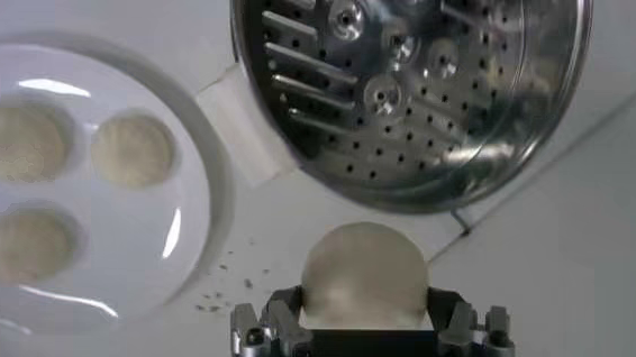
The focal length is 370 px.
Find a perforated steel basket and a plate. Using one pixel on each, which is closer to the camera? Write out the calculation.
Perforated steel basket: pixel (414, 91), depth: about 35.9 cm
Plate: pixel (142, 228), depth: about 45.0 cm
Depths: 35.9 < 45.0
Closer to the camera: perforated steel basket
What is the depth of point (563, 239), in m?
0.65
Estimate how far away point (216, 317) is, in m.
0.51
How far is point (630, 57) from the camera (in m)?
0.61
